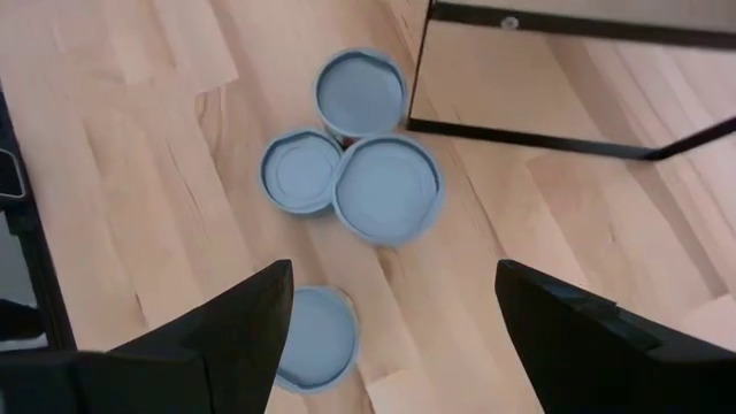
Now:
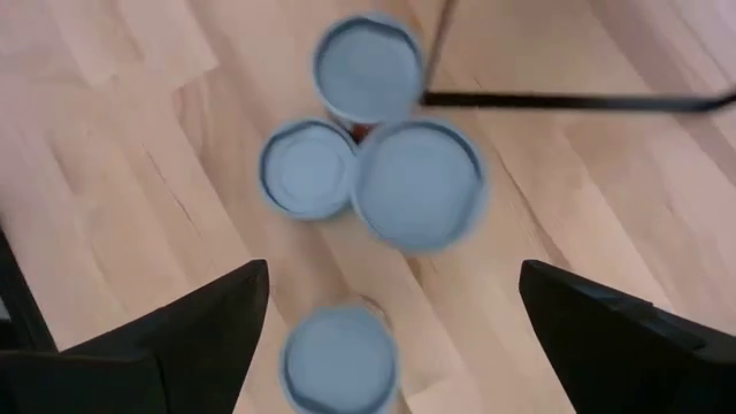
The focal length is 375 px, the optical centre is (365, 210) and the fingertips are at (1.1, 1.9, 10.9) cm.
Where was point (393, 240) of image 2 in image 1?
[366, 236]
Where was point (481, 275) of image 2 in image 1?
[443, 280]
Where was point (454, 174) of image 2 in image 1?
[418, 184]
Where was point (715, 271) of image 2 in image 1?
[648, 295]
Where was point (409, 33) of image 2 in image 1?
[396, 67]
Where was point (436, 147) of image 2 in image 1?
[404, 160]
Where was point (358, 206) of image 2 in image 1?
[337, 204]
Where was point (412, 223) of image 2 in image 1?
[379, 220]
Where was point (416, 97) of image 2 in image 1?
[401, 121]
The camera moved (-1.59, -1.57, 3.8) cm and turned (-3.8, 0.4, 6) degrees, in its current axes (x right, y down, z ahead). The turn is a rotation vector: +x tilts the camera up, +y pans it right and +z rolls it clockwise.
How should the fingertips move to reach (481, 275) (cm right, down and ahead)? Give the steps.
Match in image 1: (443, 280)
Lens distortion: small
Without the rotation = (443, 280) rotated by (3.8, -0.4, -6) degrees = (445, 246)
Shift in x = 445 - 481 = -36 px
Pixels from centre = 445 - 365 = 80 px
Depth = (focal length * move right - pixels from centre * move ahead) / shift = (375 * (-1.59) - 80 * 3.8) / (-36) = (-596.25 - 304) / (-36) = -900.25 / (-36) = 25.0 cm
Right of the camera = (x - centre x) * depth / focal length = (481 - 365) * 25.0 / 375 = 7.7 cm
Down from the camera = (y - centre y) * depth / focal length = (275 - 210) * 25.0 / 375 = 4.3 cm
From the fingertips = (right, down, depth) - fingertips = (7.7, 4.3, 25.0) - (1.1, 1.9, 10.9) = (6.6, 2.4, 14.1) cm
Between the fingers? no
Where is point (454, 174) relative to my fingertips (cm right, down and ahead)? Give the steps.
Match in image 1: (418, 184)
Lens distortion: small
Without the rotation = (418, 184) rotated by (3.8, -0.4, -6) degrees = (411, 154)
Shift in x = 411 - 454 = -43 px
Pixels from centre = 411 - 365 = 46 px
Depth = (focal length * move right - pixels from centre * move ahead) / shift = (375 * (-1.59) - 46 * 3.8) / (-43) = (-596.25 - 174.8) / (-43) = -771.05 / (-43) = 17.9 cm
Right of the camera = (x - centre x) * depth / focal length = (454 - 365) * 17.9 / 375 = 4.2 cm
Down from the camera = (y - centre y) * depth / focal length = (174 - 210) * 17.9 / 375 = -1.7 cm
From the fingertips = (right, down, depth) - fingertips = (4.2, -1.7, 17.9) - (1.1, 1.9, 10.9) = (3.1, -3.6, 7.0) cm
Between the fingers? no
